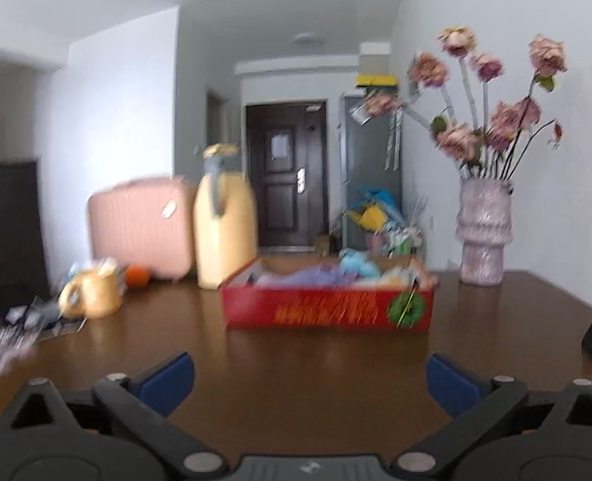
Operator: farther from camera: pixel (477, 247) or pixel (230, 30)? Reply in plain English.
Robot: Of pixel (477, 247) and pixel (230, 30), the one farther from the camera is pixel (230, 30).
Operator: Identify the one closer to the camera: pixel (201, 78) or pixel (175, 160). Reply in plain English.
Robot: Between pixel (175, 160) and pixel (201, 78), the nearer to the camera turns out to be pixel (175, 160).
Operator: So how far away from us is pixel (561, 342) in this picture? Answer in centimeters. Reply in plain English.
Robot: The distance between the lens and pixel (561, 342) is 42.8 cm.
